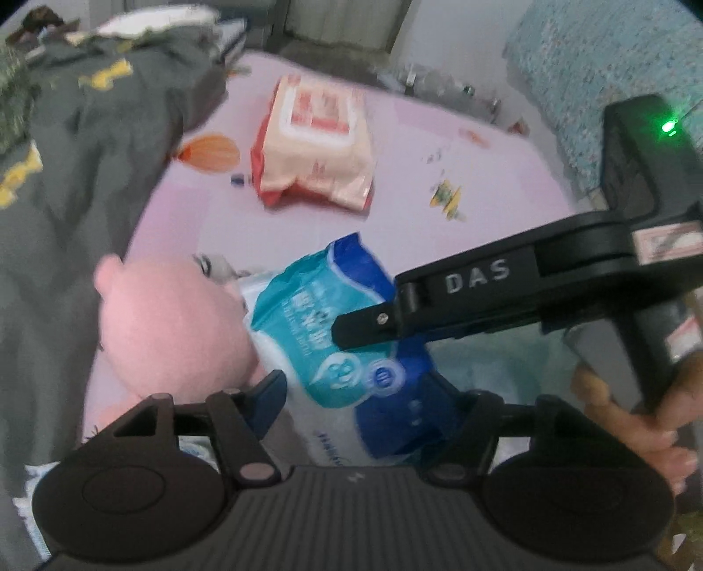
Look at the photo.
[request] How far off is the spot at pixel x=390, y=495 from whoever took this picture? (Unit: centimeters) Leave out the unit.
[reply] 5.4
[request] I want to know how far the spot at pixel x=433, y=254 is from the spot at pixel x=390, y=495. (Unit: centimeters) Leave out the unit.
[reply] 28.2
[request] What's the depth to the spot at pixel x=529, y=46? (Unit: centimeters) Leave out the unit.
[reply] 112.4
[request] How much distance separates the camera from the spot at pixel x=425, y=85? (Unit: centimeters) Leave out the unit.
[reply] 143.1
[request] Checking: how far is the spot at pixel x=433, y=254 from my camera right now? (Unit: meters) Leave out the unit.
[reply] 0.314
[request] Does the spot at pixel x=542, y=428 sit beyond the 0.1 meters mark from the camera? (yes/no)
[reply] no
